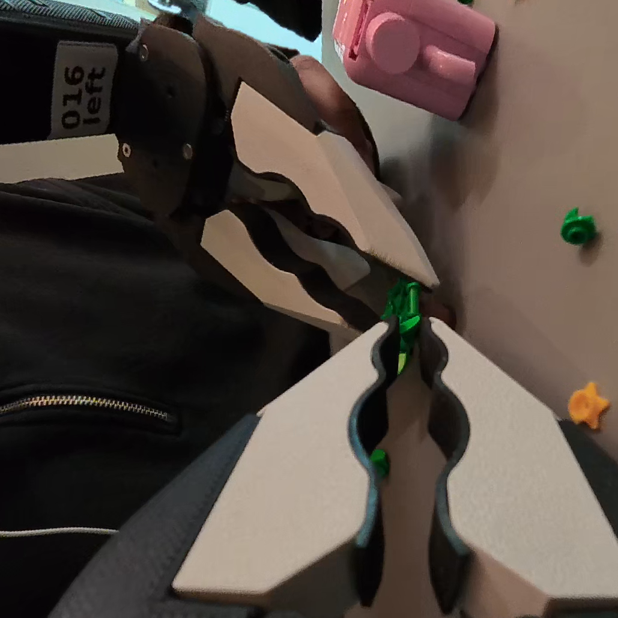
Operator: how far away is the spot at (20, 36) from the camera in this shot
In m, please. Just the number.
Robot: 0.192
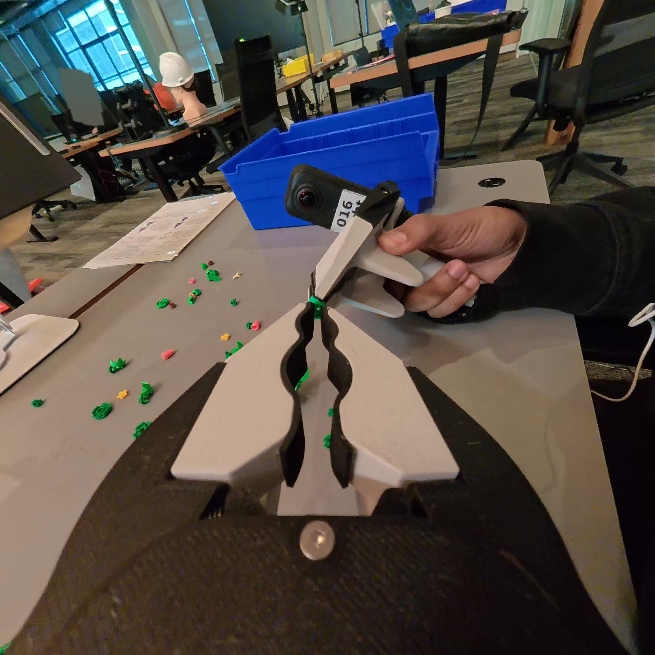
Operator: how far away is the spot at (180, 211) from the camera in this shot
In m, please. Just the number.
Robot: 0.676
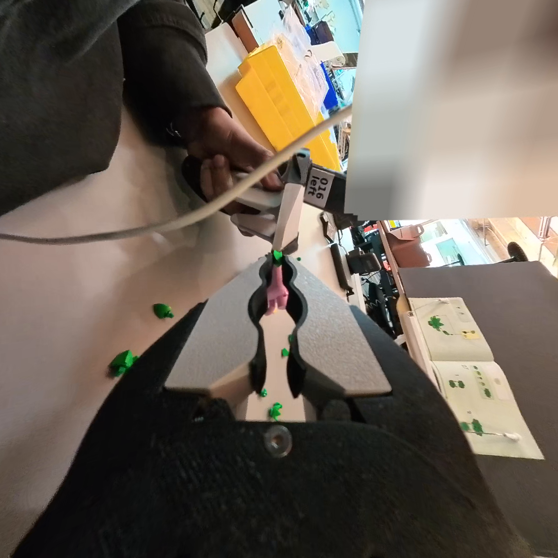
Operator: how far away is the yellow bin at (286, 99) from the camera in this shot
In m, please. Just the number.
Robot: 0.454
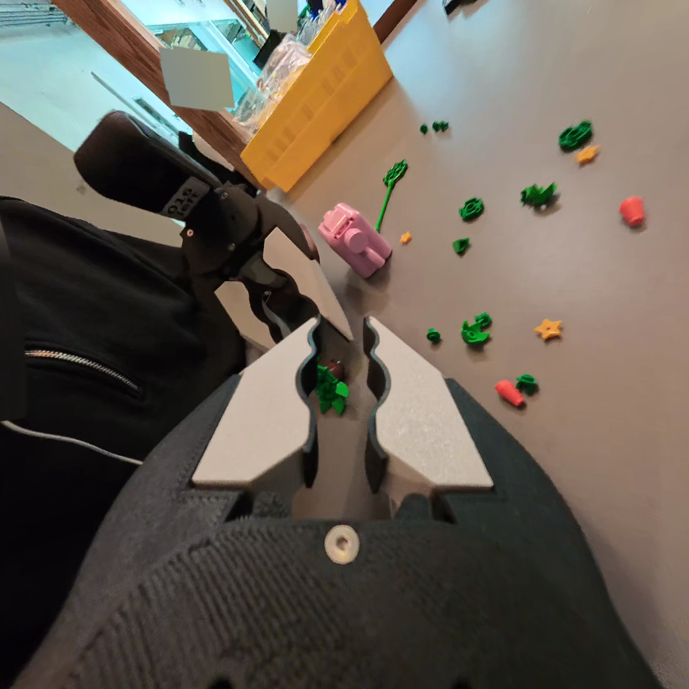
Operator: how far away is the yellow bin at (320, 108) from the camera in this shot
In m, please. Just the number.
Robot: 0.478
